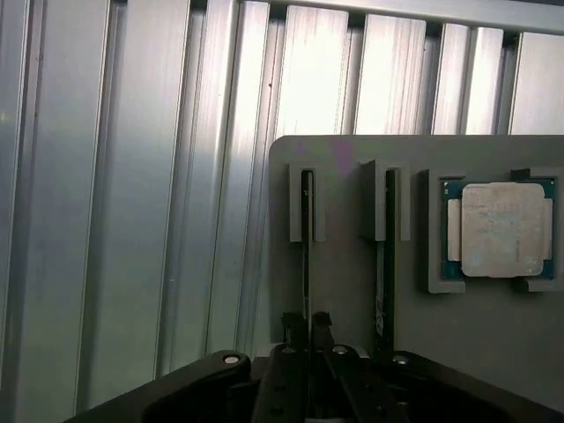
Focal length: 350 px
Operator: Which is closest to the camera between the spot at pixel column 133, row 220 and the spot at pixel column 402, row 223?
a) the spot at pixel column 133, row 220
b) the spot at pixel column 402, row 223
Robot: b) the spot at pixel column 402, row 223
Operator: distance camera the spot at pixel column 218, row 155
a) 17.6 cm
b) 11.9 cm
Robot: a) 17.6 cm
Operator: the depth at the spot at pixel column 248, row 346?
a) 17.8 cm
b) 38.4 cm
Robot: a) 17.8 cm
